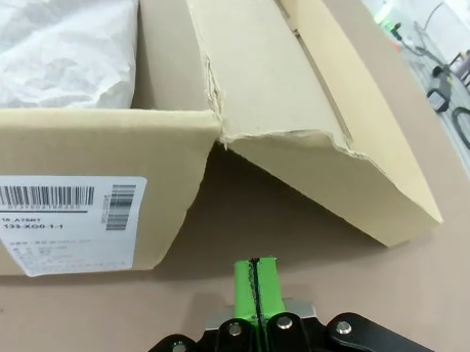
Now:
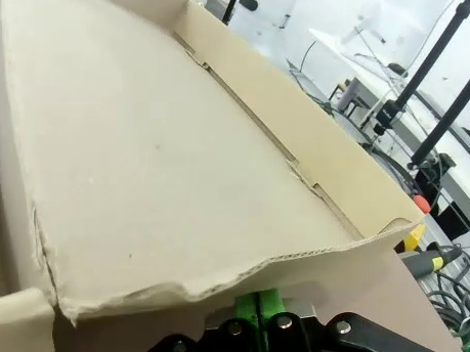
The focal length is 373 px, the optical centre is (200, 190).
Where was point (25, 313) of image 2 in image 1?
[199, 123]
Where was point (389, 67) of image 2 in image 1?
out of view
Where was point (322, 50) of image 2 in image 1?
[447, 13]
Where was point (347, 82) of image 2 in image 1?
[468, 52]
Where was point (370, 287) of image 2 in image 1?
[457, 238]
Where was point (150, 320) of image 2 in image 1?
[259, 210]
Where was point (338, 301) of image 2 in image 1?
[426, 241]
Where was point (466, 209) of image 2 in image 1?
out of view
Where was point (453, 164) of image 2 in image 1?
out of view
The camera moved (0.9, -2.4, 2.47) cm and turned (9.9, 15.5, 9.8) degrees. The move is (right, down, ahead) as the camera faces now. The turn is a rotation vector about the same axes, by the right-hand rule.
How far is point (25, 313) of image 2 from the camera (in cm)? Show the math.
Same point in image 1: (199, 123)
Lens distortion: too large to triangulate
Depth by eye ≈ 6.8 cm
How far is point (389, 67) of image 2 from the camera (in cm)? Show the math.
Same point in image 1: out of view, so can't triangulate
Depth by eye ≈ 100.9 cm
